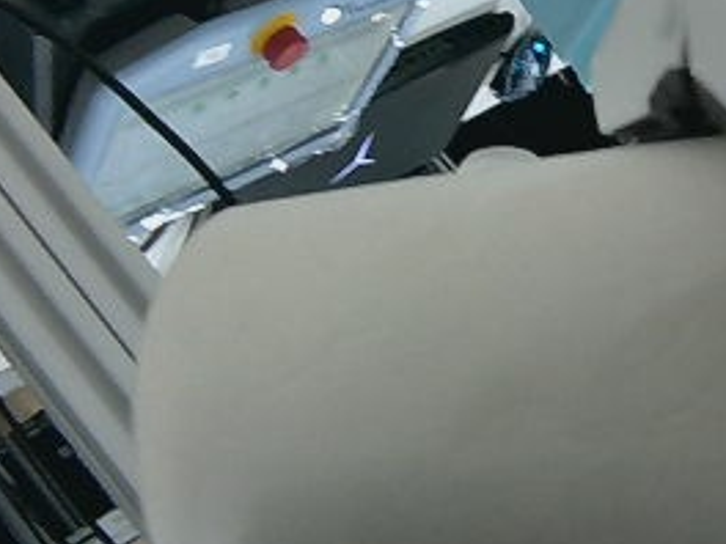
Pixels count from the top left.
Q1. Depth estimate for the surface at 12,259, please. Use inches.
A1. 20.7 in

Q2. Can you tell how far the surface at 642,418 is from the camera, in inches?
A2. 4.2 in

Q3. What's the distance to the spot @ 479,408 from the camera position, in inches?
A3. 4.5 in

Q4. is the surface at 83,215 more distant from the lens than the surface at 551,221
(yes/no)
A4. Yes

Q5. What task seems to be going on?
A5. Unclear; no object is being handled.

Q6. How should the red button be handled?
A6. Avoid bumping it, since it looks like an emergency stop, and press it only when needed.

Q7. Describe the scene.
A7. A large, plain beige-grey surface fills most of the tilted view. Behind it are a pale panel with a red button on a yellow base, a dark laptop-like device with a light logo, and a black cable. Grey rails run along the left side, with dark cluttered items at the lower left.

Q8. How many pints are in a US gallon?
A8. 8 pints

